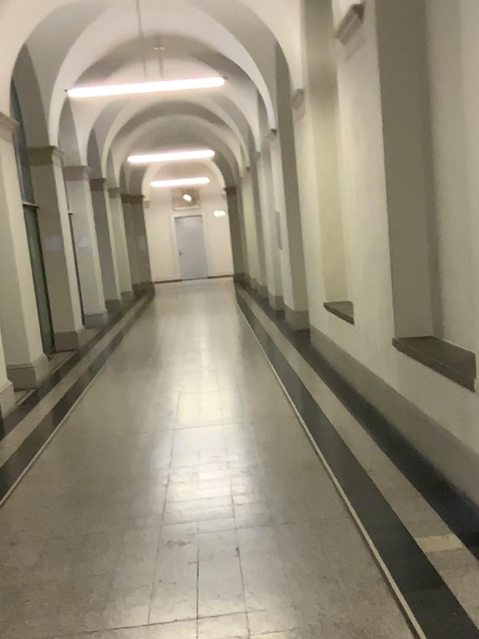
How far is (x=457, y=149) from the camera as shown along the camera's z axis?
171 inches

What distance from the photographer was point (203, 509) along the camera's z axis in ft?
15.7

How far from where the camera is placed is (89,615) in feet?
11.7

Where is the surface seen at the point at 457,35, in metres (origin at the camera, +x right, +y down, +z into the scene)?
(1.04, -1.35, 4.19)

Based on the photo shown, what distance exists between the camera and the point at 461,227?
4.35 m

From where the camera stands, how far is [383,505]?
15.1ft

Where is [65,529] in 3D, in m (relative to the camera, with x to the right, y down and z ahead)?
(-0.95, 1.14, 4.68)

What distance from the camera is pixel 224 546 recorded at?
422 centimetres

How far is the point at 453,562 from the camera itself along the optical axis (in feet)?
12.2

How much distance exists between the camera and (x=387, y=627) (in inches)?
126

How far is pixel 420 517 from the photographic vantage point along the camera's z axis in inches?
171
